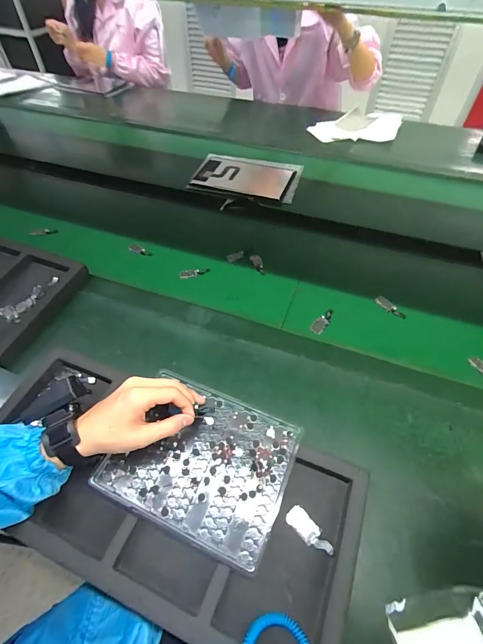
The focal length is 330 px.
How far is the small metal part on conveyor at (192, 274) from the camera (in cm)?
66.6
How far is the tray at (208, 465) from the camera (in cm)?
41.3
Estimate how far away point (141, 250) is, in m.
0.71
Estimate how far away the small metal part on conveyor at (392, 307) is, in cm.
61.2
